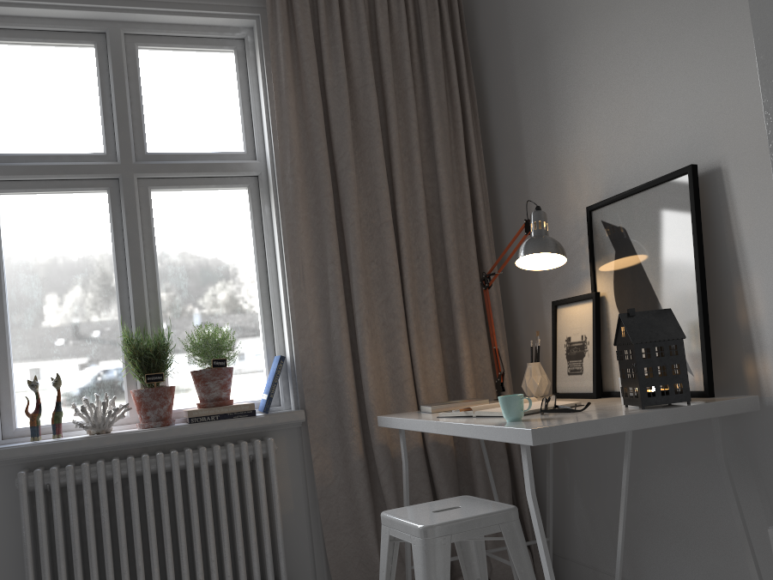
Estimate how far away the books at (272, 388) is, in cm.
285.6
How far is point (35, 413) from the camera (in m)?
2.575
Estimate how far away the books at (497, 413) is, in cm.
222.3
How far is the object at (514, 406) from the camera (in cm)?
190.3
